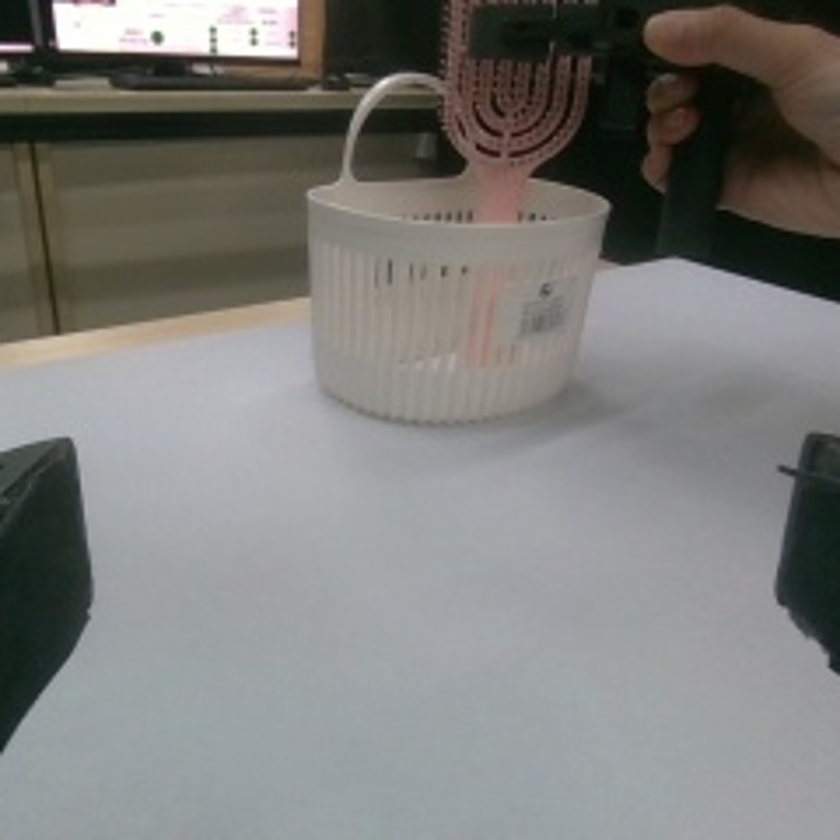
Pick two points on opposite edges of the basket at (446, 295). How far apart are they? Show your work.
Actual size ~ 14.1 cm
Edge pixels: (309, 224), (589, 289)
Apparent size = sqrt((589 - 309)**2 + (289 - 224)**2) = 287 px
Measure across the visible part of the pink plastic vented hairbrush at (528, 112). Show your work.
Actual size ~ 6.4 cm
Edge pixels: (446, 112), (582, 112)
Apparent size = 582 - 446 = 136 px
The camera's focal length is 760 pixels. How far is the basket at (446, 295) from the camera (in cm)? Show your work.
Depth = focal length * actual size / apparent size = 760 * 14.1 / 287 = 37.3 cm
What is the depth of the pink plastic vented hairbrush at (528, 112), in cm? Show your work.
Depth = focal length * actual size / apparent size = 760 * 6.4 / 136 = 35.8 cm
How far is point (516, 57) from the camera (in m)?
0.33
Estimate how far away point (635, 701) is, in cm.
22.0
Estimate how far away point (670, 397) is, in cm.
41.8
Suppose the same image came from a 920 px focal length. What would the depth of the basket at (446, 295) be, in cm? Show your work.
Depth = focal length * actual size / apparent size = 920 * 14.1 / 287 = 45.2 cm
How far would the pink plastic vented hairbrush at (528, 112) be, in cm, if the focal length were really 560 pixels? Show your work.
Depth = focal length * actual size / apparent size = 560 * 6.4 / 136 = 26.4 cm
